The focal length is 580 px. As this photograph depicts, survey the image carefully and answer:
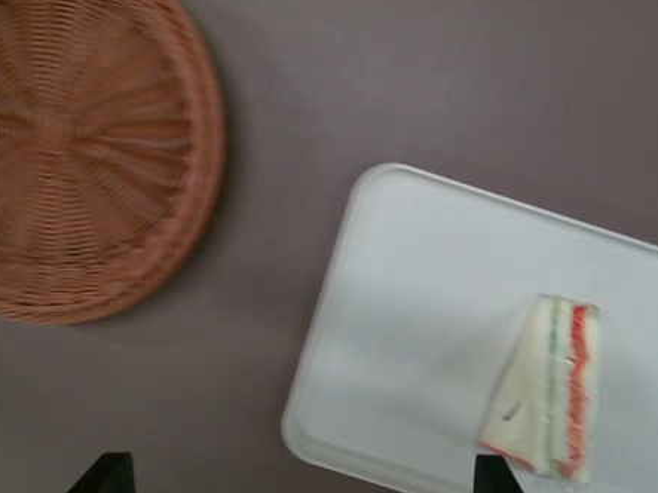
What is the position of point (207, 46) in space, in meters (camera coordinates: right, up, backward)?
(-0.096, 0.157, -0.467)

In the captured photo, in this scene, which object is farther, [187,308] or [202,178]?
[187,308]

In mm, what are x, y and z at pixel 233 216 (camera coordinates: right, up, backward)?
(-78, 25, -481)

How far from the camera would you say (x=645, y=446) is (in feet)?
1.524

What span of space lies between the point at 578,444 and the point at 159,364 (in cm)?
35.6

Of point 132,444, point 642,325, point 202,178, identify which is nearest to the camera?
point 202,178

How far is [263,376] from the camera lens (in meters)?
0.497

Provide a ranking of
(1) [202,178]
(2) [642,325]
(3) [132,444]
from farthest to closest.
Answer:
(3) [132,444]
(2) [642,325]
(1) [202,178]

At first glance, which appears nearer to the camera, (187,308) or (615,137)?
(615,137)

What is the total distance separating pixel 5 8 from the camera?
1.534ft

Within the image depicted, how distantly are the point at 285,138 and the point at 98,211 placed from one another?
6.49 inches

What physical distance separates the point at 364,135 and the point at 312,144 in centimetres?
4.2

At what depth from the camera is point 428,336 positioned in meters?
0.475

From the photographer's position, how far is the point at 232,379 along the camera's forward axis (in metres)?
0.500

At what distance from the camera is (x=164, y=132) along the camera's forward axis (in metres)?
0.466

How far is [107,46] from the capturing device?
1.515 ft

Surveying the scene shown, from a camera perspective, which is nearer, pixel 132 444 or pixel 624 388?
pixel 624 388

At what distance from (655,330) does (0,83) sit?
1.854 feet

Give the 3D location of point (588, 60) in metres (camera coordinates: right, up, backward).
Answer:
(0.198, 0.142, -0.438)

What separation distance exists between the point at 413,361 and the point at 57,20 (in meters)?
0.393

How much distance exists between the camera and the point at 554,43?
1.441 ft

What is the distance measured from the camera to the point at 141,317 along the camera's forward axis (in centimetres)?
50.1

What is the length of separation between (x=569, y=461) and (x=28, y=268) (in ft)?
1.547
